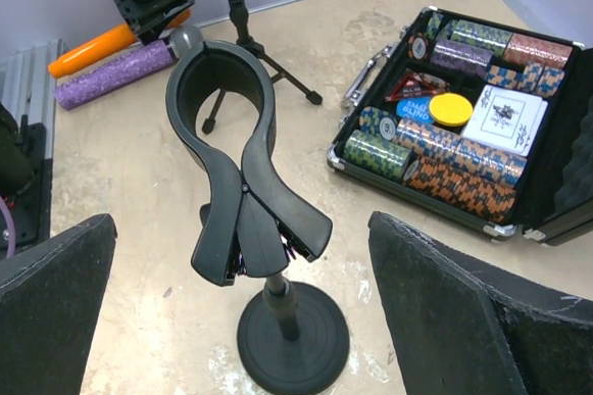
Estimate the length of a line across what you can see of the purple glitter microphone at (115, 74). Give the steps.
Real size ≈ 23.9 cm
Edges: (58, 102), (200, 33)
Apparent size = √((200 − 58)² + (102 − 33)²) = 158 px
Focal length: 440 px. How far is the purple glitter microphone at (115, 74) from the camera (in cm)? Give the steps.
Depth = focal length × real size / apparent size = 440 × 23.9 / 158 = 66.6 cm
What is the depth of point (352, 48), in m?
0.66
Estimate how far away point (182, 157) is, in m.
0.59
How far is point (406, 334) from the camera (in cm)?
11.5
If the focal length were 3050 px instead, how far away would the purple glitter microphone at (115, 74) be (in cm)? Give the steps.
Depth = focal length × real size / apparent size = 3050 × 23.9 / 158 = 461.4 cm
